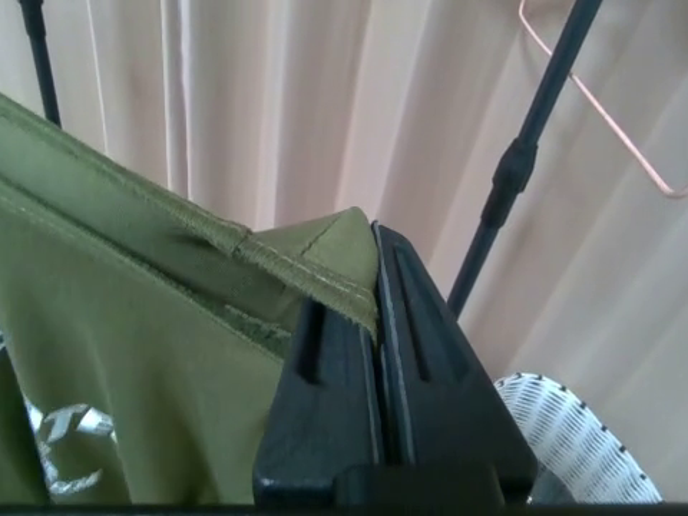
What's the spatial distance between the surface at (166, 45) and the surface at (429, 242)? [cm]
~53.1cm

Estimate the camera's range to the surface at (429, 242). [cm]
~75.6cm

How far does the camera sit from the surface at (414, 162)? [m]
~0.694m

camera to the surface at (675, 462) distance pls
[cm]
~84.6cm

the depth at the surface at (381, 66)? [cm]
~63.6cm

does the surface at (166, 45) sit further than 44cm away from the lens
Yes

